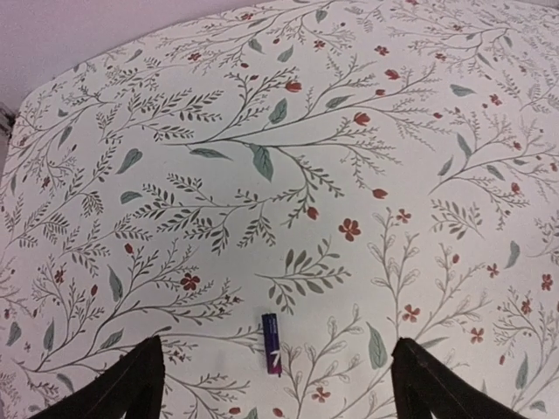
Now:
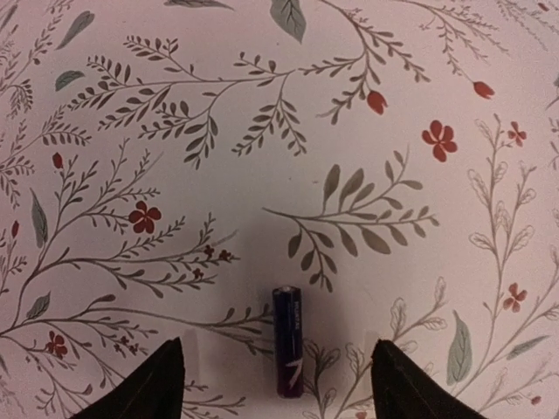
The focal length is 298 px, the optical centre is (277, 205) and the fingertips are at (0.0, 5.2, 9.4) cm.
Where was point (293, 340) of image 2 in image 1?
[273, 339]
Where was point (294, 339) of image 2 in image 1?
[274, 338]
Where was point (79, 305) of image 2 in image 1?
[145, 335]
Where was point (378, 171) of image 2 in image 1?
[314, 250]
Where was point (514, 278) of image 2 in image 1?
[408, 301]
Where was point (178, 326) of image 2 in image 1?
[210, 341]
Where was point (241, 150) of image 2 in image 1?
[242, 245]
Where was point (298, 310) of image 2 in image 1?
[275, 323]
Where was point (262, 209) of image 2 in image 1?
[254, 274]
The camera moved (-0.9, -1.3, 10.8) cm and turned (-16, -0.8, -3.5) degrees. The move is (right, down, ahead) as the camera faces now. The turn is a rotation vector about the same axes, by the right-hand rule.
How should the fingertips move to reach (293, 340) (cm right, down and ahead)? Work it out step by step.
Match in image 1: (273, 339)
Lens distortion: small
Without the rotation = (273, 339) rotated by (16, 0.8, 3.5) degrees = (272, 248)
Disparity in y = 248 − 340 = -92 px
Pixels from centre = 248 − 205 = 43 px
Depth = (focal length × move down − pixels from centre × move ahead) / disparity = (298 × (-1.3) − 43 × 10.8) / (-92) = (-387.4 − 464.4) / (-92) = -851.8 / (-92) = 9.3 cm
Right of the camera ≈ 0.5 cm
Down from the camera ≈ 4.5 cm
Offset = (right, down, depth) − fingertips = (0.5, 4.5, 9.3) − (0.0, 5.2, 9.4) = (0.5, -0.7, -0.1) cm
Would the fingertips close on that exact spot? yes
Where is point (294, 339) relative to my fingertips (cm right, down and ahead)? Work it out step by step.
Match in image 1: (274, 338)
Lens distortion: small
Without the rotation = (274, 338) rotated by (16, 0.8, 3.5) degrees = (273, 247)
Disparity in y = 247 − 339 = -92 px
Pixels from centre = 247 − 205 = 42 px
Depth = (focal length × move down − pixels from centre × move ahead) / disparity = (298 × (-1.3) − 42 × 10.8) / (-92) = (-387.4 − 453.6) / (-92) = -841 / (-92) = 9.1 cm
Right of the camera ≈ 0.6 cm
Down from the camera ≈ 4.4 cm
Offset = (right, down, depth) − fingertips = (0.6, 4.4, 9.1) − (0.0, 5.2, 9.4) = (0.6, -0.8, -0.3) cm
Would the fingertips close on that exact spot? yes
